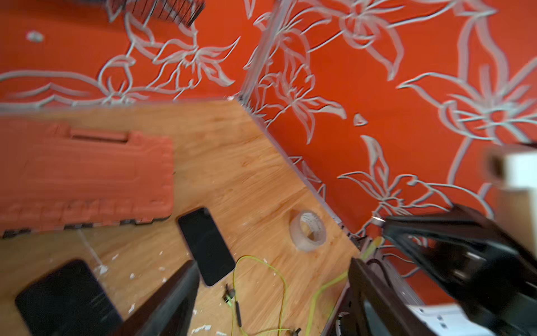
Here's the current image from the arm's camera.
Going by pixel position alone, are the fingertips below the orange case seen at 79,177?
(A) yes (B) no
A

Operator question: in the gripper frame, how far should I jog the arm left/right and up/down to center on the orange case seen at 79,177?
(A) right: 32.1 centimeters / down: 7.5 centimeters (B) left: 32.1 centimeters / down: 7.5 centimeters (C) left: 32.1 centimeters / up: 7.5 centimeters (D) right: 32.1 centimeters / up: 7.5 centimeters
B

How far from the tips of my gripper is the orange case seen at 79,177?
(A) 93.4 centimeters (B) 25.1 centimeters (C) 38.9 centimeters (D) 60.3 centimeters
C

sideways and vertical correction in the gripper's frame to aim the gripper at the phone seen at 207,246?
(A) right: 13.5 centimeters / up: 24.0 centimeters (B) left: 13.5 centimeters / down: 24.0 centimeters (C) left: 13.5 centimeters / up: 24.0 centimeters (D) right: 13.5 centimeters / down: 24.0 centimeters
B

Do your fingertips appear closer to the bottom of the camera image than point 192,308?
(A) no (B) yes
A

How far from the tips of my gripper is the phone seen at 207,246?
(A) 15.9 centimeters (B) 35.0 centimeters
B

